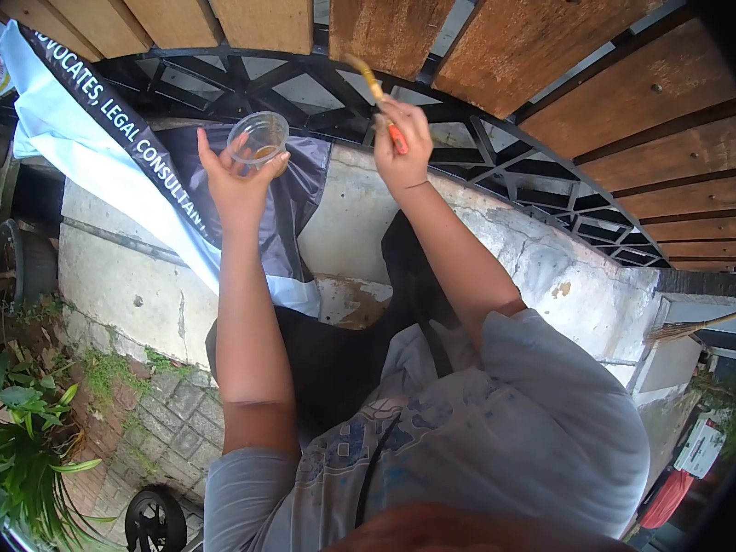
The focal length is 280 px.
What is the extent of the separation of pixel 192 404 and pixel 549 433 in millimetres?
1127

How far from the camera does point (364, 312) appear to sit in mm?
836

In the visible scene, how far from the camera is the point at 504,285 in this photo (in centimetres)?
36.3

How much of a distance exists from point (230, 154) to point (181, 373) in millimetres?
828

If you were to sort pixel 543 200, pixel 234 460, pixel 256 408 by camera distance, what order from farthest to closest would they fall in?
pixel 543 200 > pixel 256 408 > pixel 234 460

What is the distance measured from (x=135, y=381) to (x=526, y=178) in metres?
1.678

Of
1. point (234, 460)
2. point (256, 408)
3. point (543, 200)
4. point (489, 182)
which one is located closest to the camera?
point (234, 460)

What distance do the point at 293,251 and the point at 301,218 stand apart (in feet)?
0.305

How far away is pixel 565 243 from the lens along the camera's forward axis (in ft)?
2.926

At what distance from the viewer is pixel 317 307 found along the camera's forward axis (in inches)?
31.62

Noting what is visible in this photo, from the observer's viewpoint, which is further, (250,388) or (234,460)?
(250,388)

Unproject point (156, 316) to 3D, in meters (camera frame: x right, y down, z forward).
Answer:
(-0.709, 0.145, 0.750)

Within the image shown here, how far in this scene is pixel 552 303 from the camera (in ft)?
3.089

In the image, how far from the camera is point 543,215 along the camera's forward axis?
0.770 meters

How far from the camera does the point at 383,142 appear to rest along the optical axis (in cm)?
34.5

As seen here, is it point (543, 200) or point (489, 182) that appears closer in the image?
point (543, 200)

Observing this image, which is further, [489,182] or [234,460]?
[489,182]

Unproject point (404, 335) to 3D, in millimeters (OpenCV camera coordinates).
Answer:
(65, 104, 485)

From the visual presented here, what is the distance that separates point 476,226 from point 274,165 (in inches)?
26.30

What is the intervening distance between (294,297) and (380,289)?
249 mm

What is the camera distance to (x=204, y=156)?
0.304 m

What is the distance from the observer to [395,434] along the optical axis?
0.263 metres

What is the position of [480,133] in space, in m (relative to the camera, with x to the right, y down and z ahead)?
(0.235, -0.284, 0.488)
